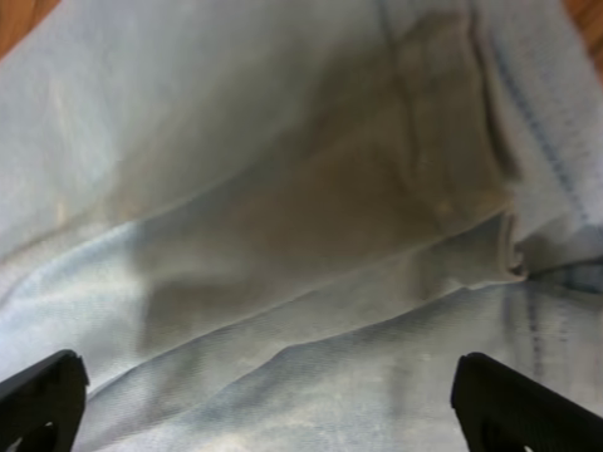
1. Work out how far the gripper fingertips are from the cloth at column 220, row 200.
5.0 centimeters.
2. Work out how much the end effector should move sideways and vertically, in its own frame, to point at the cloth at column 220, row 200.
Left by 1.4 centimeters and up by 2.8 centimeters.
